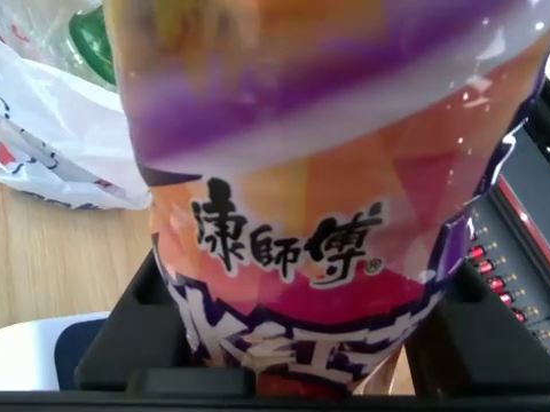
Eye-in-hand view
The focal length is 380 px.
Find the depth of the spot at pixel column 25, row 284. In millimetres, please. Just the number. 168
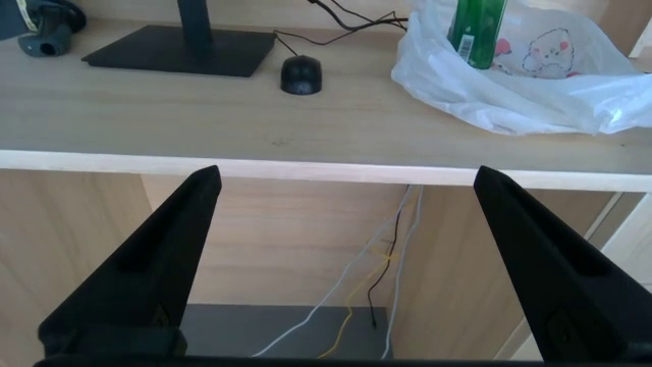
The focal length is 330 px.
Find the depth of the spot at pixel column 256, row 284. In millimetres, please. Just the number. 1103
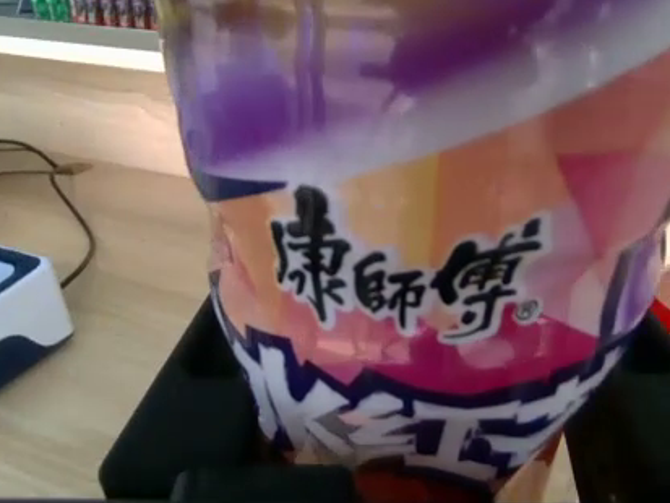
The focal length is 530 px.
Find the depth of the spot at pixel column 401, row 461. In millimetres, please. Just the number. 73
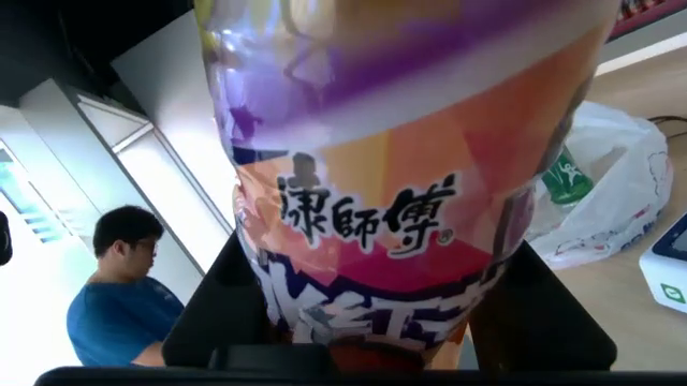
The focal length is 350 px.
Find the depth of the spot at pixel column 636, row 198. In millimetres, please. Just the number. 412
